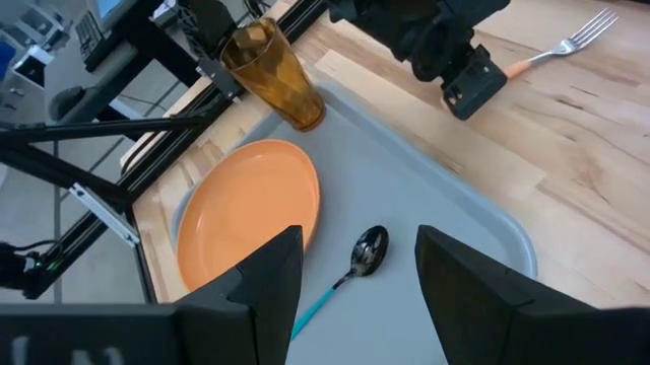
What's the depth of the fork near (569,46) in this frame? Tell me briefly.
Around 388 mm.
At what distance from the camera does the spot at pixel (138,213) appear? Tell me briefly.
Maybe 681 mm.
Length of the straight line joining the spot at pixel (561,49) and the fork near (569,46)? Tell me briefly.
~9 mm
What depth would a depth sensor at the camera report for the spot at pixel (220,33)? Tell me briefly.
About 548 mm from the camera.
What's nearer the camera in this picture, the spot at pixel (622,240) or the spot at pixel (391,119)? Tell me briefly.
The spot at pixel (622,240), by the look of it.
